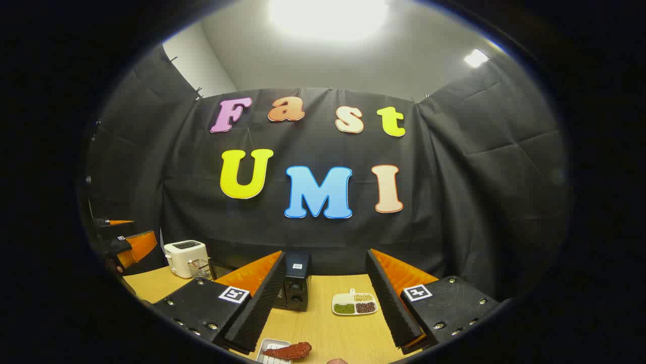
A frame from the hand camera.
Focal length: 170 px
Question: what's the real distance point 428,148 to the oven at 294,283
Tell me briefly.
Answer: Straight-line distance, point 428,148 to the oven at 294,283: 110 centimetres.

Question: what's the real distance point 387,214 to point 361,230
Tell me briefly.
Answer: Straight-line distance, point 387,214 to point 361,230: 17 centimetres.

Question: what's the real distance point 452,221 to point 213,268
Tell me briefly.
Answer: Straight-line distance, point 452,221 to point 213,268: 108 centimetres.

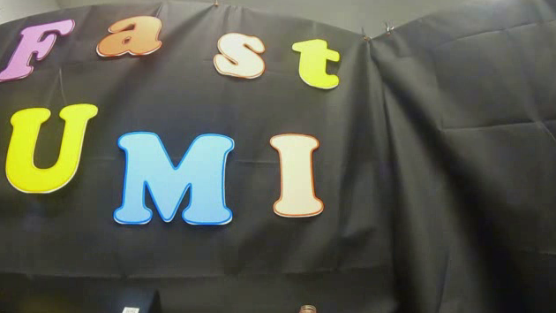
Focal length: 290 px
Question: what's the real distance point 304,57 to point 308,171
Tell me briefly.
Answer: Straight-line distance, point 304,57 to point 308,171: 53 centimetres.

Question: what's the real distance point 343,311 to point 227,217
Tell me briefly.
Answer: Straight-line distance, point 343,311 to point 227,217: 51 centimetres.

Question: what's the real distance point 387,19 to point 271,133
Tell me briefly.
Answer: Straight-line distance, point 387,19 to point 271,133: 117 centimetres.

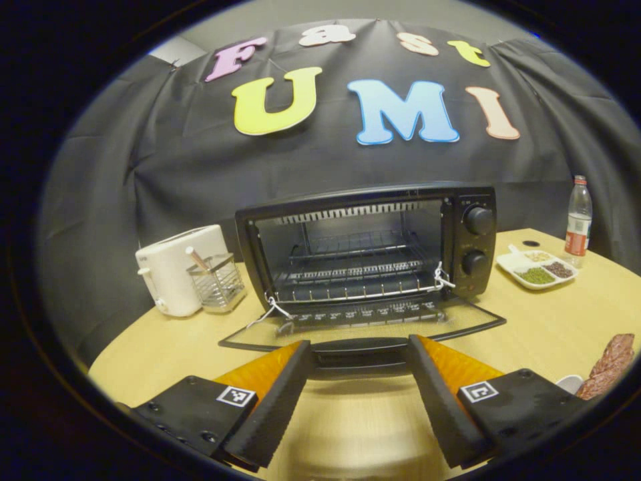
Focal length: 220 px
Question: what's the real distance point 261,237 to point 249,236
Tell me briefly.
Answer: Straight-line distance, point 261,237 to point 249,236: 2 centimetres.

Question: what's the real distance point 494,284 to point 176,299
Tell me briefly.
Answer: Straight-line distance, point 494,284 to point 176,299: 61 centimetres.

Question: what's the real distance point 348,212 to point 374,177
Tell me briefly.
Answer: Straight-line distance, point 348,212 to point 374,177: 39 centimetres.

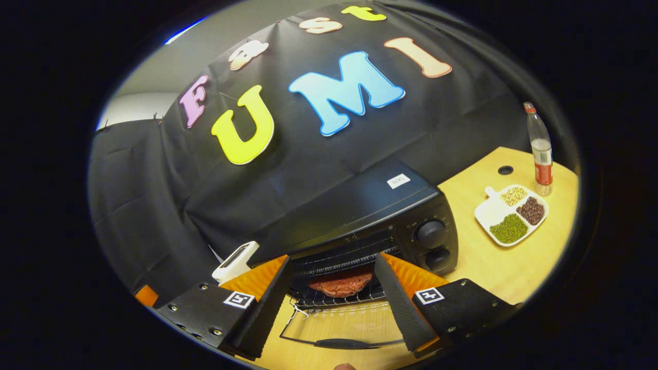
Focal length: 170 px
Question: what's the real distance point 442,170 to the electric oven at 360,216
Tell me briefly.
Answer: Straight-line distance, point 442,170 to the electric oven at 360,216: 47 centimetres.

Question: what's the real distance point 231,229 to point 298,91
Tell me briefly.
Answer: Straight-line distance, point 231,229 to point 298,91: 74 centimetres.

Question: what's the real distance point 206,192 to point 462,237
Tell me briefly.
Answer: Straight-line distance, point 206,192 to point 462,237: 101 centimetres.

